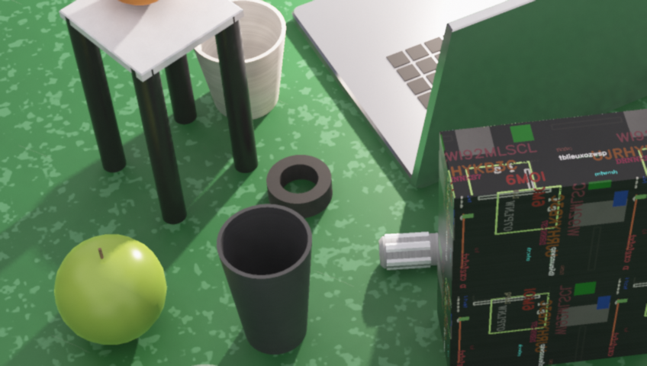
**Depth reading at the screwdriver located at <408, 250>?**
43.0 inches

**Tell me the depth offset from the laptop located at <474, 65> to the spot at pixel <53, 3>.**
12.7 inches

**Which is nearer in depth, the spot at pixel <102, 251> or the spot at pixel <318, 95>?**
the spot at pixel <102, 251>

**From this vantage point, how far off is the cup located at <266, 253>?**
41.4 inches

**Does the gap between the lens and the spot at pixel <22, 270> exceed 89 inches?**
no

**What depth would a depth sensor at the camera report for the spot at pixel <626, 226>?**
36.6 inches

**Tell me the distance between the camera and the spot at pixel <30, 246>.**
45.1 inches

**Tell me how far it is between the cup located at <266, 253> and the screwdriver located at <408, 250>.**
4.6 inches

